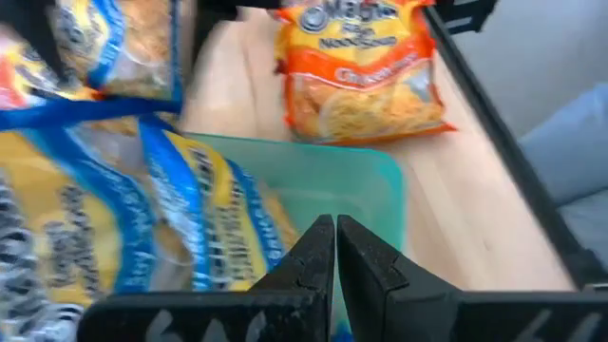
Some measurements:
Depth estimate for the point at (x=294, y=82), please. Measure in cm. Return JSON.
Answer: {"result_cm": 23.5}
between the point at (x=227, y=16) and the point at (x=433, y=123) which is further from camera
Return JSON.
Answer: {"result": "point at (x=433, y=123)"}
What depth would a depth sensor at the camera report for the point at (x=474, y=219) (cm)? Return JSON.
Answer: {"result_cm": 23.0}
What's the distance to the point at (x=167, y=101) from the camera position (cm)? Return JSON.
Answer: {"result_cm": 26.1}
